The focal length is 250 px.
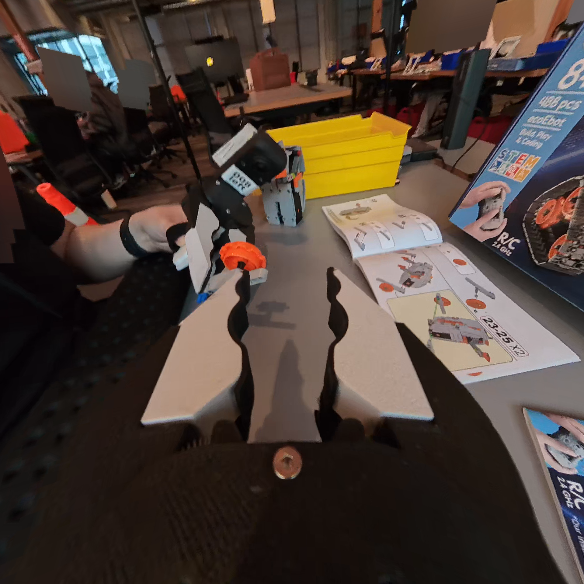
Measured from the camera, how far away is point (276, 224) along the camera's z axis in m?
0.45

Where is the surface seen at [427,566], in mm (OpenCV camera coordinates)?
(21, 43, 38)

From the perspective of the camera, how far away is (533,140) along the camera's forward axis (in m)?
0.25

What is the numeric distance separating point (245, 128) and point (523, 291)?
35.9 cm

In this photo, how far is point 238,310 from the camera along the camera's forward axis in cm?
10.1

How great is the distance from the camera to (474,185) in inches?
11.89

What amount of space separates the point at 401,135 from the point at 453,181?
14.5cm

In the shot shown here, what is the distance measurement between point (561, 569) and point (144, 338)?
0.33 metres

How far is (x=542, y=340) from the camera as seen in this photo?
0.21 m

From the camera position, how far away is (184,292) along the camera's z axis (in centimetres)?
31.8

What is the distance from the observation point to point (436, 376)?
0.07 m

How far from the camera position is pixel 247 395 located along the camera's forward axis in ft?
0.25

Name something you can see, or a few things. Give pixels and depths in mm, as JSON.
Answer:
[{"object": "blue kit box", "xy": [537, 164], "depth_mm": 242}, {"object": "grey table", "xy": [290, 319], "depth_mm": 270}, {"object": "yellow bin", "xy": [341, 151], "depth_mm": 440}, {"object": "open instruction booklet", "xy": [426, 284], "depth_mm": 273}]

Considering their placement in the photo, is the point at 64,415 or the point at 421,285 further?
the point at 421,285

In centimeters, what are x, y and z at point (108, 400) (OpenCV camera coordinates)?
(-5.0, 2.9, 6.6)

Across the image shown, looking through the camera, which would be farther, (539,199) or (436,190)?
(436,190)

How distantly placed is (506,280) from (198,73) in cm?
207.1

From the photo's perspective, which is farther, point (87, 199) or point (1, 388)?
point (87, 199)
